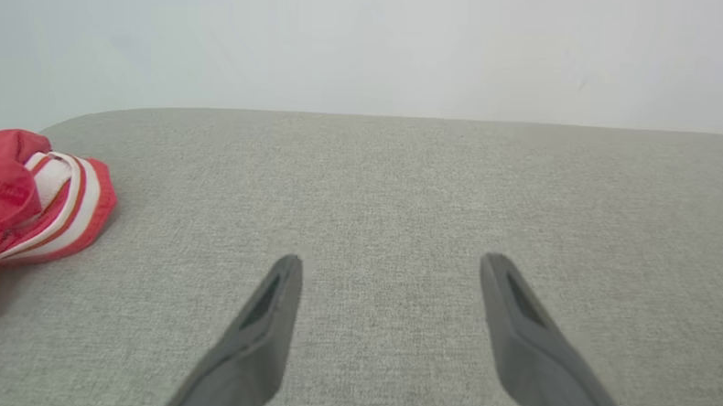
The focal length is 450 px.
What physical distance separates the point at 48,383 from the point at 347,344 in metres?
0.13

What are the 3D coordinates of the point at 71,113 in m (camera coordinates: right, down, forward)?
(-0.411, -0.126, 0.659)

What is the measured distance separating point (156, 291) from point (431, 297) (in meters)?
0.14

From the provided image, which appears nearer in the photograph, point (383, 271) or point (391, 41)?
point (383, 271)

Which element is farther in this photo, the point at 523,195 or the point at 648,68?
the point at 648,68

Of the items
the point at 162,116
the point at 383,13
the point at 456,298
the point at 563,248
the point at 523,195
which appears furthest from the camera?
the point at 383,13

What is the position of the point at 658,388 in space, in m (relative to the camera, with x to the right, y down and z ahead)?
(0.129, 0.080, 0.174)

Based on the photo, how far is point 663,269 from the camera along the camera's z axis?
0.23 m

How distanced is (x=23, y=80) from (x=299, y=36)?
39.3 cm

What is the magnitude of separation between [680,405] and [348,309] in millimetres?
151

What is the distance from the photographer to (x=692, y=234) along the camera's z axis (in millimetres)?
261

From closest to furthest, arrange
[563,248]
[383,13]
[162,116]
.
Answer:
[563,248] < [162,116] < [383,13]

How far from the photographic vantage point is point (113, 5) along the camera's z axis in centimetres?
58.8

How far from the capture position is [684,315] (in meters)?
0.20

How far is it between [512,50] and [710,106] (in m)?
0.29

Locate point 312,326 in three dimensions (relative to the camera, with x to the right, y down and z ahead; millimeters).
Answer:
(-22, 58, 201)

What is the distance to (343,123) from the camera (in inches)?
16.33

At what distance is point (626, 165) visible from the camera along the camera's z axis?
34.8cm

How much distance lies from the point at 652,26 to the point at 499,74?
19.6 cm

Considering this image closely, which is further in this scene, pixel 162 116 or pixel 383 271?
pixel 162 116

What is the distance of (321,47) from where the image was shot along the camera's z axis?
597mm

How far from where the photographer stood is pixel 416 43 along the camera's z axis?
1.927ft

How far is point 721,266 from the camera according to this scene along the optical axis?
235 millimetres
